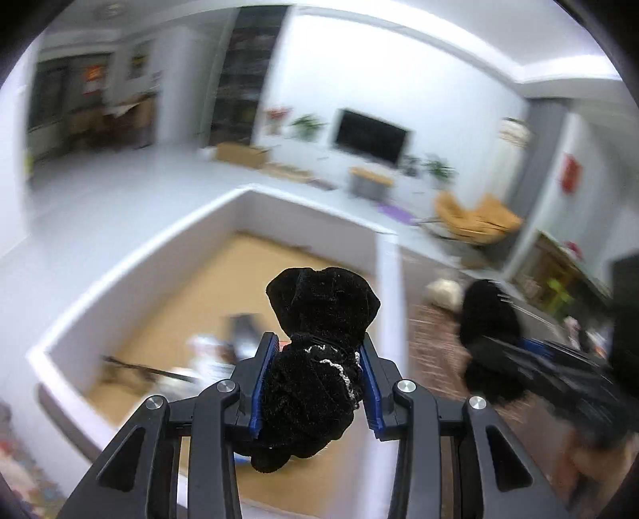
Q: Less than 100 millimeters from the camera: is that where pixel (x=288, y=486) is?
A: no
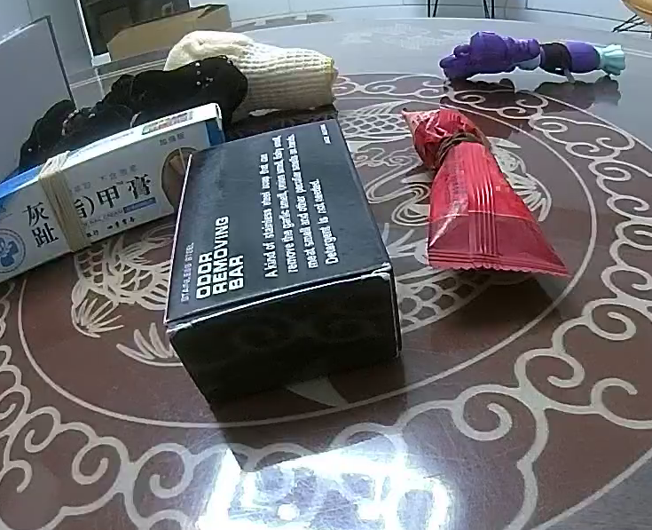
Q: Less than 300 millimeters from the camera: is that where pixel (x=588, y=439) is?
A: yes
